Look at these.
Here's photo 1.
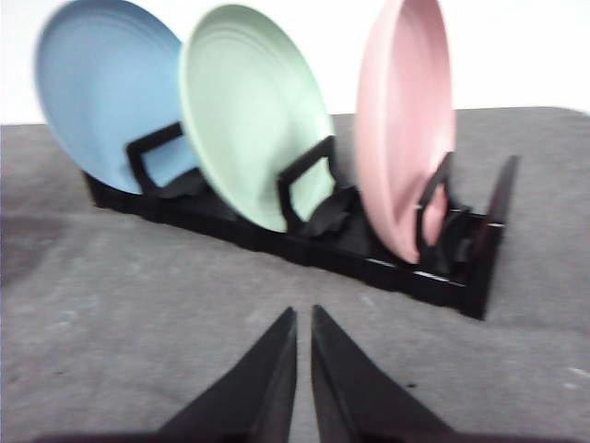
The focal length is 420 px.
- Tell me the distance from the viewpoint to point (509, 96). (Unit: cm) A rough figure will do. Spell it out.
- Sixty-nine centimetres
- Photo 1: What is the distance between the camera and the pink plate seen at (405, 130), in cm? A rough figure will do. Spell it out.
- Thirty-five centimetres
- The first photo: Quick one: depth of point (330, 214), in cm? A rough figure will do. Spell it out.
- Thirty-nine centimetres
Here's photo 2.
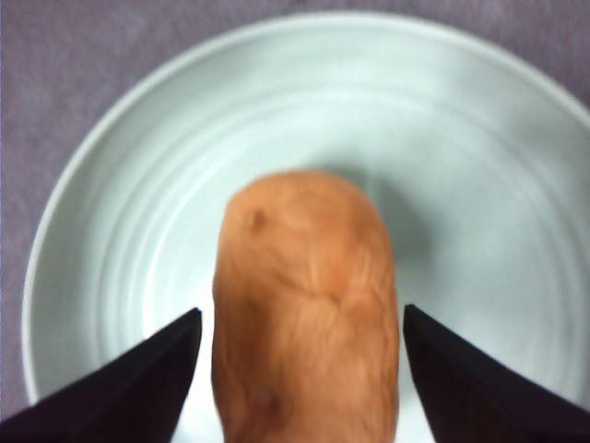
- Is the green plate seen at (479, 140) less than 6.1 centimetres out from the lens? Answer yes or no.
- No
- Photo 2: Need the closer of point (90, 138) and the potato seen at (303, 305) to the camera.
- The potato seen at (303, 305)
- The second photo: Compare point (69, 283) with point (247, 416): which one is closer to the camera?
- Point (247, 416)
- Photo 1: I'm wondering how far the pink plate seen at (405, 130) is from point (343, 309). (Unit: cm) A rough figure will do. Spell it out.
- Sixteen centimetres
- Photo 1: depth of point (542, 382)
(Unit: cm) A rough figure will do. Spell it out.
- Twenty-five centimetres
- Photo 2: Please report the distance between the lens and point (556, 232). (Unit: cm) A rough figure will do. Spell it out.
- Thirteen centimetres
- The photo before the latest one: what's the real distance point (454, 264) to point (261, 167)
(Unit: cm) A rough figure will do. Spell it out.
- Nineteen centimetres
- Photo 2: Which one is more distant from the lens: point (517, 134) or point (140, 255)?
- Point (140, 255)
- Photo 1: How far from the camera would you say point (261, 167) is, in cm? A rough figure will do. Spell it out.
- Thirty-nine centimetres
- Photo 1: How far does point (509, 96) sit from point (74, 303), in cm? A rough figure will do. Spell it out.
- Sixty-eight centimetres
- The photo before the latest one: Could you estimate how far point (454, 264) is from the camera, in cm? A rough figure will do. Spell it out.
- Thirty-two centimetres
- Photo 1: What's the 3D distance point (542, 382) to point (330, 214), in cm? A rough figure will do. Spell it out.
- Twenty-one centimetres
